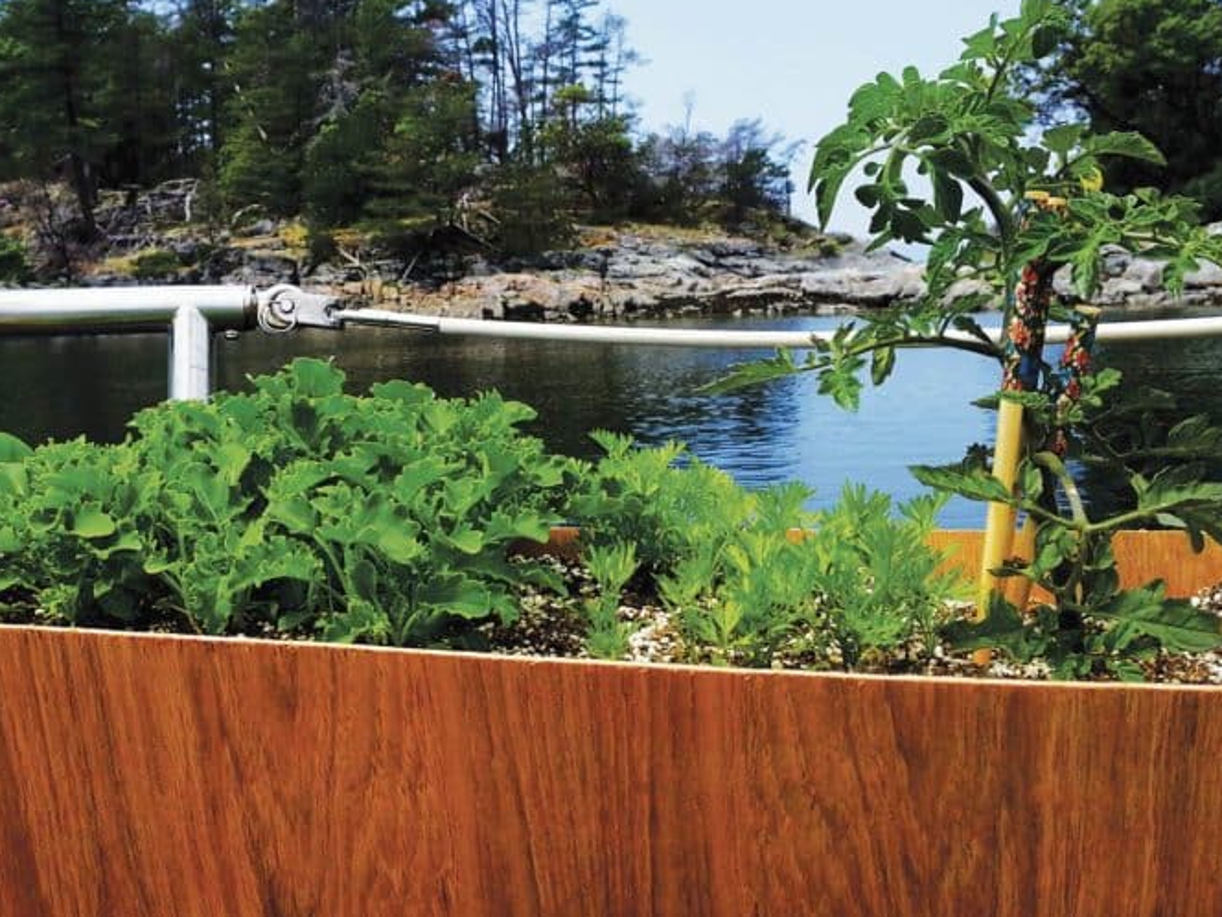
How wide is the bamboo stake, so I know how far to open the claw?

1.4 centimeters

